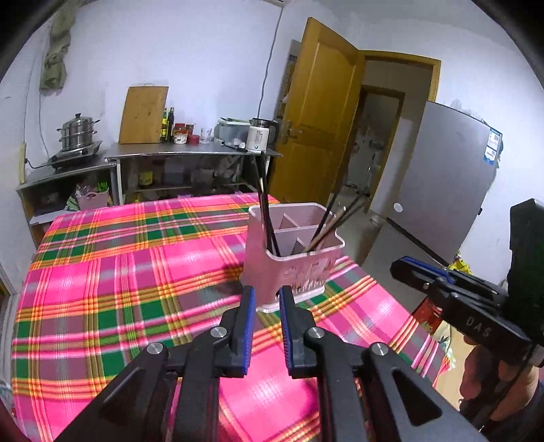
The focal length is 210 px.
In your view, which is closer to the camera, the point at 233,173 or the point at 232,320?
the point at 232,320

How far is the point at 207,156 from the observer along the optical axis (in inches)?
59.86

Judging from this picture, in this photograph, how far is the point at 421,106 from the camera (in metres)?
1.817

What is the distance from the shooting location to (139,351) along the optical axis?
0.211 metres

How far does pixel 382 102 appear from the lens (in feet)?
8.321

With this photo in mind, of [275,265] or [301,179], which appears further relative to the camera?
[301,179]

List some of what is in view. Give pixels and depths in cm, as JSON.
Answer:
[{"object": "pink utensil holder", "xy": [292, 258], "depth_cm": 27.9}, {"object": "plaid tablecloth", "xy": [119, 272], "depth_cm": 31.0}]

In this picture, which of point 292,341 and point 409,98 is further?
point 409,98

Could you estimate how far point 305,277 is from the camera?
0.330 meters

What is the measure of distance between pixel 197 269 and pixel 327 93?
1791 millimetres

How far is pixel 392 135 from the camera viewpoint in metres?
2.381

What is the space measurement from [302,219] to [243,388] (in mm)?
298

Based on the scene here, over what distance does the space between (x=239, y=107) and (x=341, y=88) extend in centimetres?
93.9

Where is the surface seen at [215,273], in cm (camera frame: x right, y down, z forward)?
(-10.0, 6.6, 37.2)

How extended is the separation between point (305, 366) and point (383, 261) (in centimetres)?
130.6

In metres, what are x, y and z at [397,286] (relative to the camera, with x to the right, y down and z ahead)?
(0.813, 0.308, 1.120)

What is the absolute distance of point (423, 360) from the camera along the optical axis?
266mm

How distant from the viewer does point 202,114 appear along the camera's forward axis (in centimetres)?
137.8
